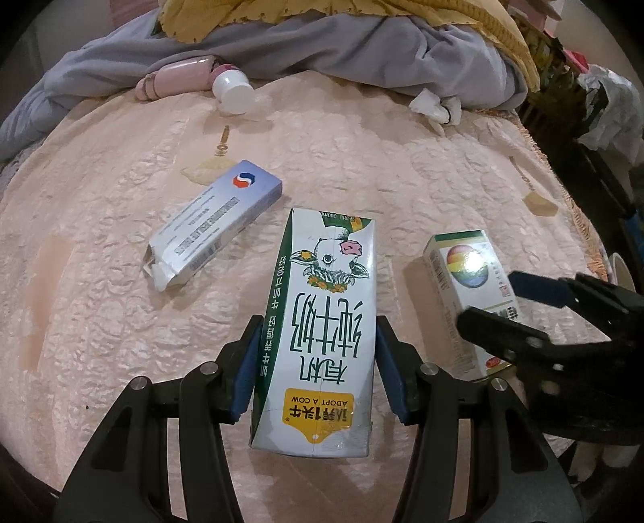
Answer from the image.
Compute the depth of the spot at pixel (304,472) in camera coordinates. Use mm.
About 100 mm
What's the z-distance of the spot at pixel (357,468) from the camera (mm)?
About 102 mm
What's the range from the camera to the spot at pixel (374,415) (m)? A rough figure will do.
About 0.12 m
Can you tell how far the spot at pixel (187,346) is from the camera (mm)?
About 134 mm
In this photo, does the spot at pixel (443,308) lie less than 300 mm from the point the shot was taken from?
Yes
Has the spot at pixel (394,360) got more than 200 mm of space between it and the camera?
No
